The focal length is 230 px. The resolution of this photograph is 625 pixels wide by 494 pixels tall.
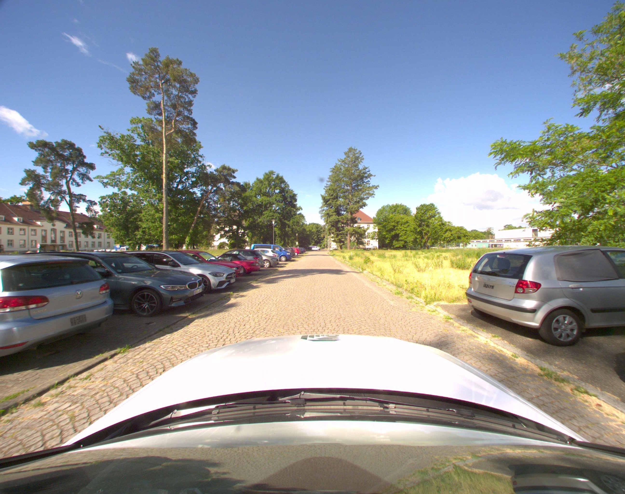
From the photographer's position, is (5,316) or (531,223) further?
(531,223)

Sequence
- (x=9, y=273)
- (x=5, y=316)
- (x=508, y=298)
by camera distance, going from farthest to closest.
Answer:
(x=508, y=298) → (x=9, y=273) → (x=5, y=316)

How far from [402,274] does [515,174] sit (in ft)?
19.0

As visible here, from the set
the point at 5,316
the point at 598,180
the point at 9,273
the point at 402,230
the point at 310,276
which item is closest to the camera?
the point at 5,316

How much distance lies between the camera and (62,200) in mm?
44039

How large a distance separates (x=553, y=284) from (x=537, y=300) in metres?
0.33

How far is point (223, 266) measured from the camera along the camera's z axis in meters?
8.87

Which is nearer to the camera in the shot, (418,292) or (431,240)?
(418,292)

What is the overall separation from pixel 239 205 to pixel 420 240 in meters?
46.3

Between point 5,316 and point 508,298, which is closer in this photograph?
point 5,316

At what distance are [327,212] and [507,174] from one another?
59.3m

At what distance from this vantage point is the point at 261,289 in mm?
8545

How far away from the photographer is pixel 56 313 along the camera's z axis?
330 centimetres

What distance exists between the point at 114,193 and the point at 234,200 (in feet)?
104

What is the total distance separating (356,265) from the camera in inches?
703

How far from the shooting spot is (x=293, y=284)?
361 inches

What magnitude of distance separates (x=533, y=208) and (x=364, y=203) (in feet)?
181

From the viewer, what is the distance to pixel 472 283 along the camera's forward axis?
4.81 meters

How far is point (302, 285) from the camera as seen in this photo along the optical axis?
30.2 ft

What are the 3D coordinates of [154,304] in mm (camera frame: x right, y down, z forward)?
(-3792, 1354, 5476)

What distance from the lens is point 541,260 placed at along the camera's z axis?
3753 millimetres

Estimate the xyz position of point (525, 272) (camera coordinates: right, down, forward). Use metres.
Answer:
(3.37, 0.42, 3.77)

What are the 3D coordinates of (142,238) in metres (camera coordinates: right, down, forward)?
(-47.04, -1.80, 63.08)
